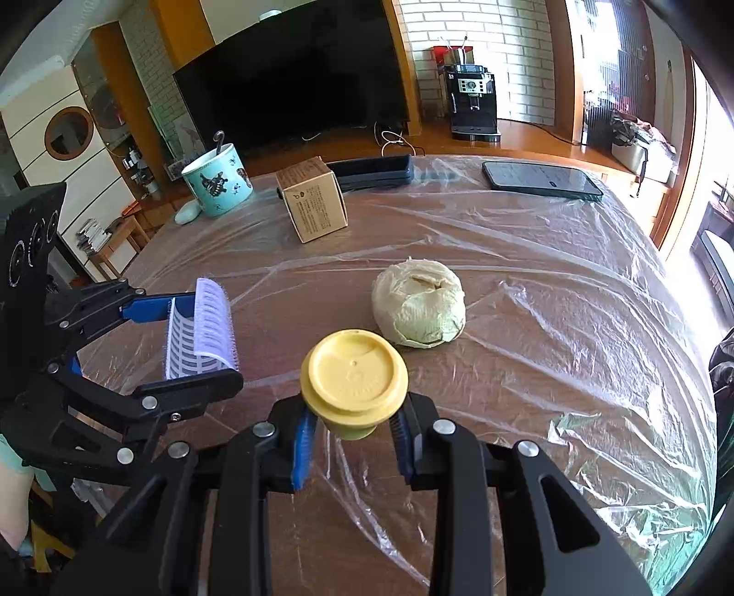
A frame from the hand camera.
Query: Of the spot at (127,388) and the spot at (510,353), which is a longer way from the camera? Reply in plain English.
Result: the spot at (127,388)
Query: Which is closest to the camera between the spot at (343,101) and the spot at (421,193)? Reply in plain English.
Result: The spot at (421,193), by the look of it.
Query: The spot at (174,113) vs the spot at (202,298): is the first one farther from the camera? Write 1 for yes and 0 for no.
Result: 1
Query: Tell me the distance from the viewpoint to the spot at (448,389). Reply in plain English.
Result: Roughly 139 mm.
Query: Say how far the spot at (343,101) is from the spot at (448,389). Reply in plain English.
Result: About 1414 mm.
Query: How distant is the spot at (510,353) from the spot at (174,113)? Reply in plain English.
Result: Around 2578 mm, point to point.
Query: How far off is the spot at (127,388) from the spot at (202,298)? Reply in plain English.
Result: It comes to 149 mm.
